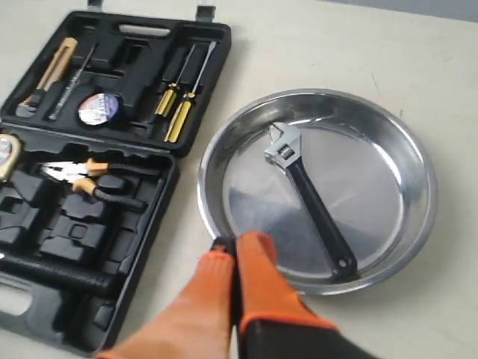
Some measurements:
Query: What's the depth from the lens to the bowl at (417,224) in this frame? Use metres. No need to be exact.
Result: Estimated at 0.35 m.
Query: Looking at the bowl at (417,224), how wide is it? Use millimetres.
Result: It measures about 236 mm.
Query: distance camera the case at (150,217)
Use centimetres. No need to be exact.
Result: 39 cm or so.
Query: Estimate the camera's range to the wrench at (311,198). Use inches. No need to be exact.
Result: It's about 16 in away.
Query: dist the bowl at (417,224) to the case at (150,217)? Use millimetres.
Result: They're about 267 mm apart.
